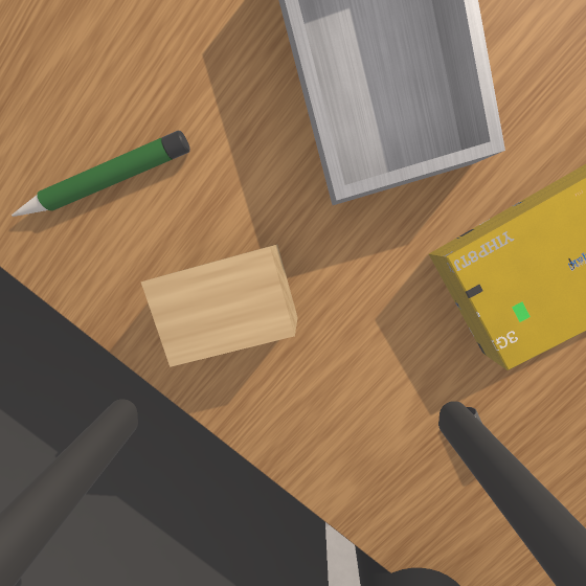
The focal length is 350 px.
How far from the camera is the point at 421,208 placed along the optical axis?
242 mm

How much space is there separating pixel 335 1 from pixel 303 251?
160 millimetres

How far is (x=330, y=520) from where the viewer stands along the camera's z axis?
288mm

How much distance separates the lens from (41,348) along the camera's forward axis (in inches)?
21.04

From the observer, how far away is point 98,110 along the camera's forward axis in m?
0.24

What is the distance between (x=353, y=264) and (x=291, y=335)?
0.07 m

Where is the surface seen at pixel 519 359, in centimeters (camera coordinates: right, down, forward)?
(14.5, 4.3, 22.2)

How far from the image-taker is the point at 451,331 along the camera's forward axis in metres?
0.26

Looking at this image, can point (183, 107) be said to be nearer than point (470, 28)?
No

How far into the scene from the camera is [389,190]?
0.24m

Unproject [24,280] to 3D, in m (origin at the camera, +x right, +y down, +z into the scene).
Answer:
(-0.206, -0.009, 0.266)

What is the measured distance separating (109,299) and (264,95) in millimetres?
187

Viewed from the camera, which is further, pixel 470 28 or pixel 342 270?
pixel 342 270

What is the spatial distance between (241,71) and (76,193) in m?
0.14

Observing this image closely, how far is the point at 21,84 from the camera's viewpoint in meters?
0.24

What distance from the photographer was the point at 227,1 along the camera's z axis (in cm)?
22.6
